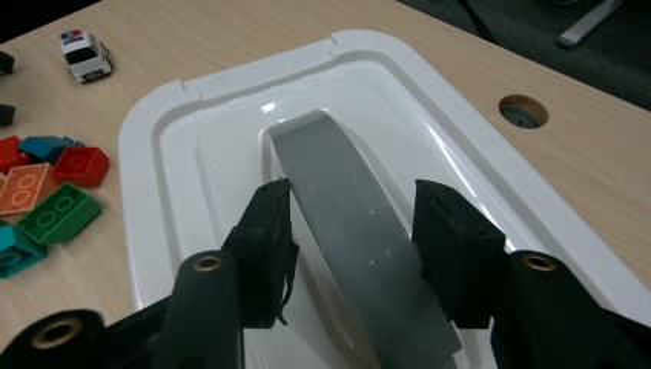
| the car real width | 4.3 cm |
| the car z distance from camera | 37.0 cm |
